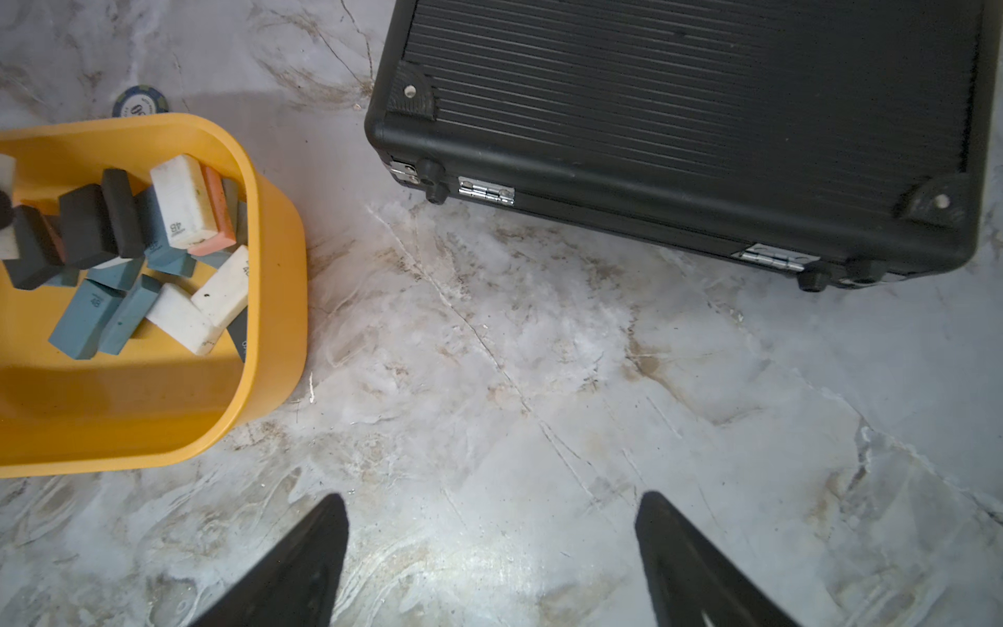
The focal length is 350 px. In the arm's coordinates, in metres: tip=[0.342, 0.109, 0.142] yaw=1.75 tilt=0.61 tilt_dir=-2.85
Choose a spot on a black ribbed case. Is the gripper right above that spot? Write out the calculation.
Black ribbed case: pixel (677, 82)
Spot straight below the gripper: (510, 428)
Gap right in the picture ≈ 0.083 m
Gap up in the picture ≈ 0.165 m
Picture right, in the arm's axes = (cos(yaw), sin(yaw)) = (cos(1.75), sin(1.75)) = (-0.178, 0.984)
Picture up, in the arm's axes = (-sin(yaw), cos(yaw)) = (-0.984, -0.178)
Move = gap right × picture right + gap up × picture up = 0.083 × (-0.178, 0.984) + 0.165 × (-0.984, -0.178) = (-0.177, 0.052) m
New position = tip + move = (0.342, 0.109) + (-0.177, 0.052) = (0.165, 0.161) m
Distance to move = √((-0.177)² + 0.052²) = 0.184 m
Lined up (within 0.02 m)? 0.184 ≥ 0.02, so no
